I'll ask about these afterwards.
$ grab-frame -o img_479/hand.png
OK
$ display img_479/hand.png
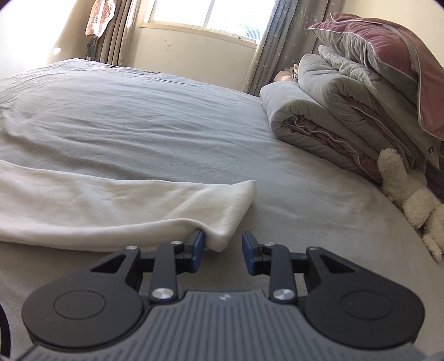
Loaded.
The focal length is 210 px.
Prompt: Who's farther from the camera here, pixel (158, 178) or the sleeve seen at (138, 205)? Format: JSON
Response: {"answer": "pixel (158, 178)"}

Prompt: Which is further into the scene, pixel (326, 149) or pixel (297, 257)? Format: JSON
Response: {"answer": "pixel (326, 149)"}

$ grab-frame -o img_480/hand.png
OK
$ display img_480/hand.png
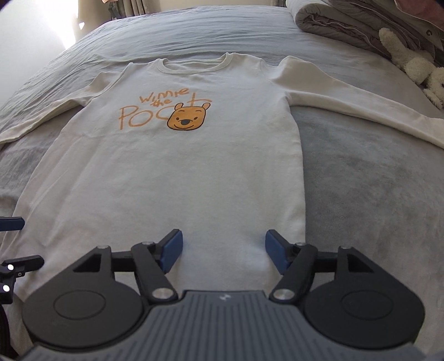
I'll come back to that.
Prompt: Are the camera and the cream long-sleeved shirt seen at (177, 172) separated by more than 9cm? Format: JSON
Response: {"answer": true}

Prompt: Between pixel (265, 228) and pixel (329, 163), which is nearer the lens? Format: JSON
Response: {"answer": "pixel (265, 228)"}

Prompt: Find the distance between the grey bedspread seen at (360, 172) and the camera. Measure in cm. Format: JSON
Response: {"answer_cm": 18.5}

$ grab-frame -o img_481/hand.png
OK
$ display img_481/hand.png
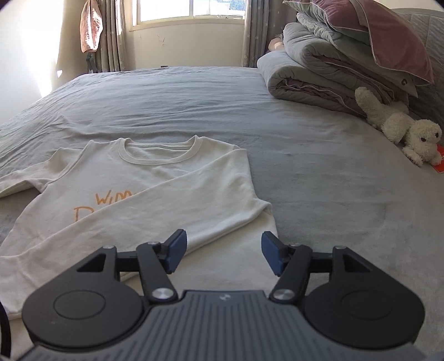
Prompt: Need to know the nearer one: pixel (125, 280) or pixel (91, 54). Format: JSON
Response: {"answer": "pixel (125, 280)"}

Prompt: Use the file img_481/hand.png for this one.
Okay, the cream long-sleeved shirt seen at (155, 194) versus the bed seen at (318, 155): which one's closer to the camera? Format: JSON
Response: {"answer": "cream long-sleeved shirt"}

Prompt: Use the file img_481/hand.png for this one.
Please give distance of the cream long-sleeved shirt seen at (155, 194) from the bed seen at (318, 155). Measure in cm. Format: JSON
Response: {"answer_cm": 28.7}

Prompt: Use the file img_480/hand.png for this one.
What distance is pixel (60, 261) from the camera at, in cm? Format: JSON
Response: {"answer_cm": 14.3}

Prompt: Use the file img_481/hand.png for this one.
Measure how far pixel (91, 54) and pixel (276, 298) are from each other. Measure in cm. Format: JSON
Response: {"answer_cm": 271.9}

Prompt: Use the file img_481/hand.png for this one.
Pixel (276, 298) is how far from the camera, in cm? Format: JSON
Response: {"answer_cm": 5.5}

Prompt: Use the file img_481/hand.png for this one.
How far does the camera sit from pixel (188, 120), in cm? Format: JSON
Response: {"answer_cm": 44.1}

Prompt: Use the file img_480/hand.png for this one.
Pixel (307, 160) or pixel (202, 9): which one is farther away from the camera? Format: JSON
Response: {"answer": "pixel (202, 9)"}

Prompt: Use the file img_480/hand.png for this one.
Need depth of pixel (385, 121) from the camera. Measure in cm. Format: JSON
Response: {"answer_cm": 23.6}

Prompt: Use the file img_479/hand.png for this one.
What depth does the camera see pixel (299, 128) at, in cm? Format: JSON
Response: {"answer_cm": 48.5}

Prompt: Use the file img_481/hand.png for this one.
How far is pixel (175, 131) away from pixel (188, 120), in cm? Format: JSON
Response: {"answer_cm": 5.7}

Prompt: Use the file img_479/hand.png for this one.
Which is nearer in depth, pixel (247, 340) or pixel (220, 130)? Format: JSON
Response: {"answer": "pixel (247, 340)"}

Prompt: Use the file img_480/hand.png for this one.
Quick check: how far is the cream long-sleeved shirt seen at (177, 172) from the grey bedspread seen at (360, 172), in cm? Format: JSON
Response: {"answer_cm": 19.0}

